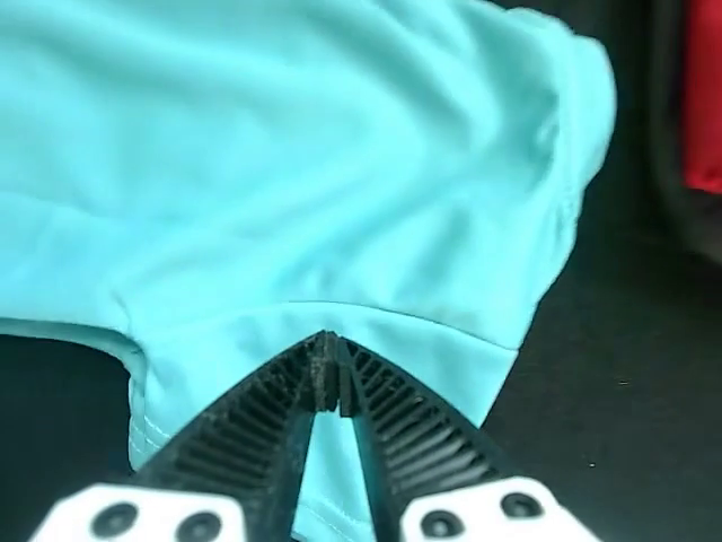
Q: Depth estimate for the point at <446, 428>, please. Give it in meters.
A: 0.095 m
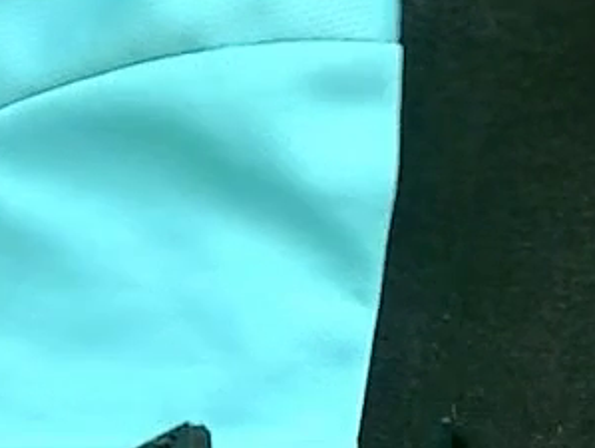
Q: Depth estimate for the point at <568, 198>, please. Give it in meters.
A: 0.191 m
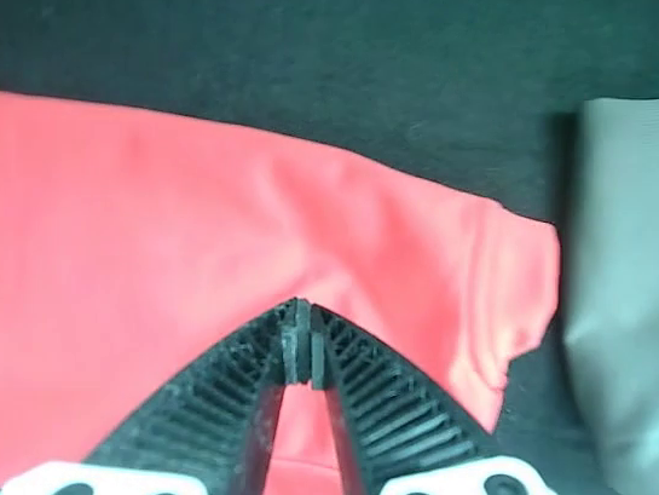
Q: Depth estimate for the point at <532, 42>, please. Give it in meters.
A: 0.212 m
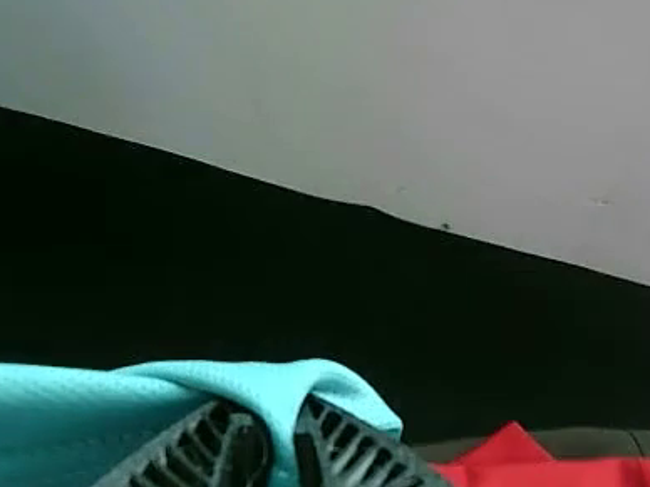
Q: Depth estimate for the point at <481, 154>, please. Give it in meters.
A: 0.445 m
